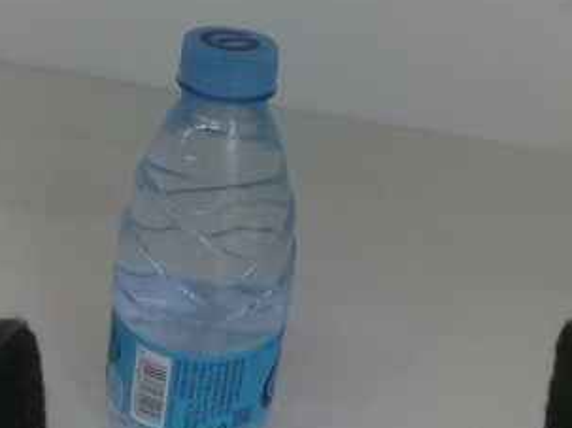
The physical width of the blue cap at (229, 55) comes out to 30 mm.
